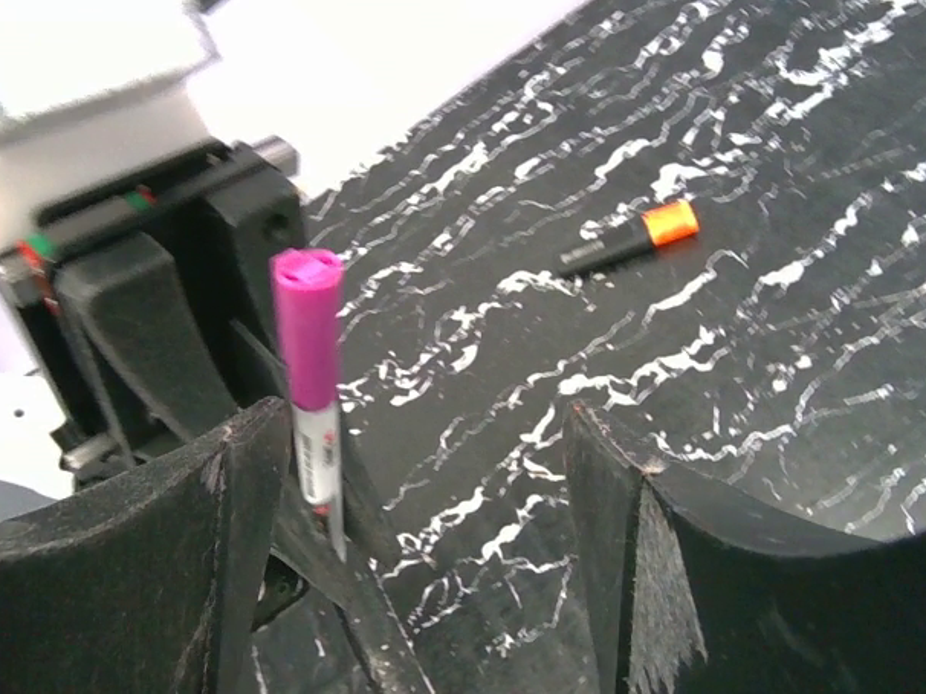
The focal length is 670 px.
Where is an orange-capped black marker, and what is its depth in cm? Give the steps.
Location: (670, 223)
Edge pixels: (557, 270), (692, 214)
Apparent size = √((692 − 557)² + (270 − 214)²) = 146 px
Physical size ≈ 10.6 cm
Distance = focal length × physical size ÷ apparent size = 670 × 10.6 ÷ 146 = 48.6 cm
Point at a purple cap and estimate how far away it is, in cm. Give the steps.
Location: (306, 269)
Edge pixels: (278, 330), (338, 330)
Apparent size = 338 − 278 = 60 px
Physical size ≈ 1.2 cm
Distance = focal length × physical size ÷ apparent size = 670 × 1.2 ÷ 60 = 13.4 cm
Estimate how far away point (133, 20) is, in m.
0.111
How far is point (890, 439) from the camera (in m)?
0.374
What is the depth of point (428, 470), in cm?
47.0
